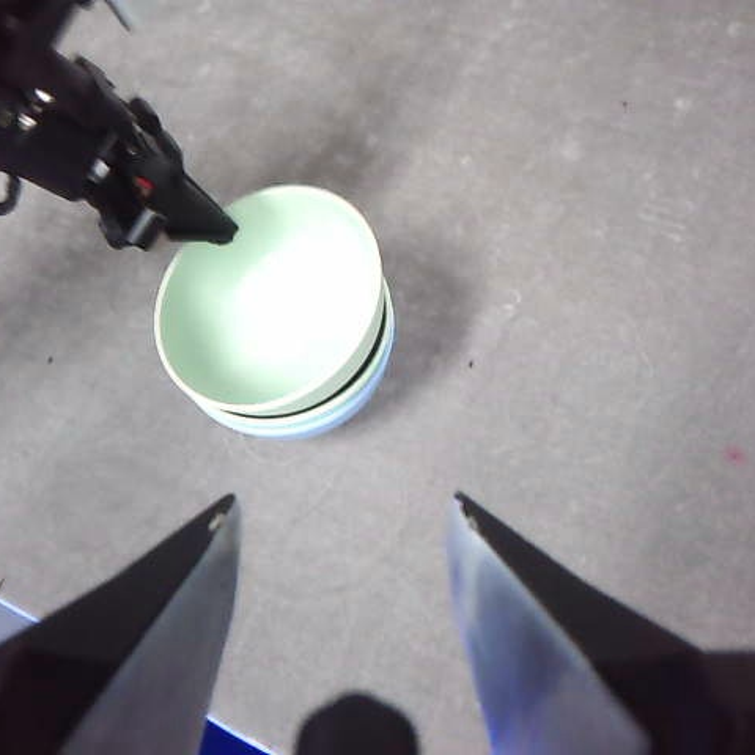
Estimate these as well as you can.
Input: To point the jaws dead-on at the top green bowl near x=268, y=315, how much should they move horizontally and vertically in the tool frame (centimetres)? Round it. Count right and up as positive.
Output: (-5, -5)
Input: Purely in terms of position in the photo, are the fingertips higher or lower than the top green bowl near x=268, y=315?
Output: lower
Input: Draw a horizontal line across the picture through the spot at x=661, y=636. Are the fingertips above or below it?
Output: above
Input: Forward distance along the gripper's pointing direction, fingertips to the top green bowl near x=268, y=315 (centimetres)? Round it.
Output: 30
